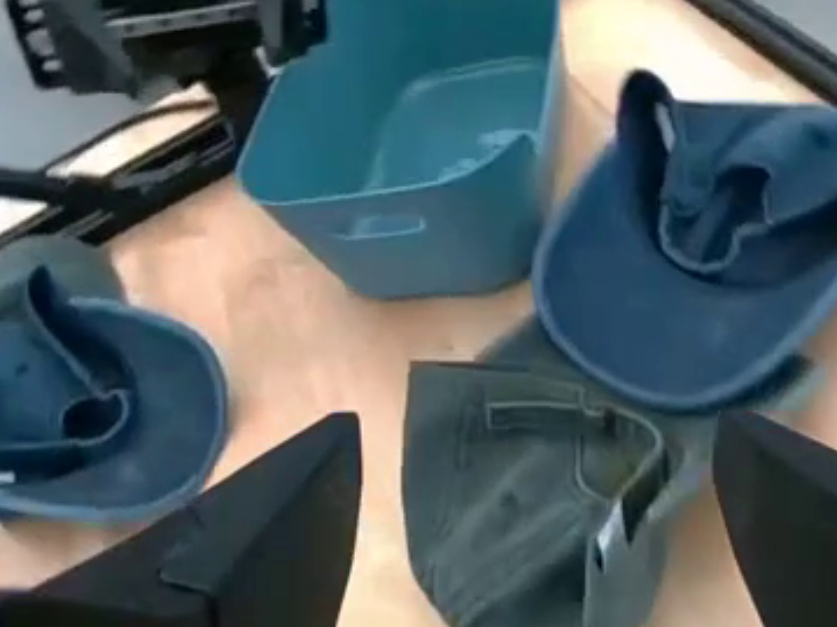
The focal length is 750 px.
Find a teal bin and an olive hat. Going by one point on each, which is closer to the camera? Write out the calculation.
Teal bin: pixel (399, 122), depth ≈ 64.1 cm
Olive hat: pixel (525, 506), depth ≈ 38.6 cm
Comparison: 38.6 < 64.1
Closer to the camera: olive hat
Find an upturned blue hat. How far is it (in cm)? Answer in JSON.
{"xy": [714, 227], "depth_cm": 45.4}
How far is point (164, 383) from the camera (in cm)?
52.2
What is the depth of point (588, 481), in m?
0.39
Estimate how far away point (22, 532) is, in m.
0.52
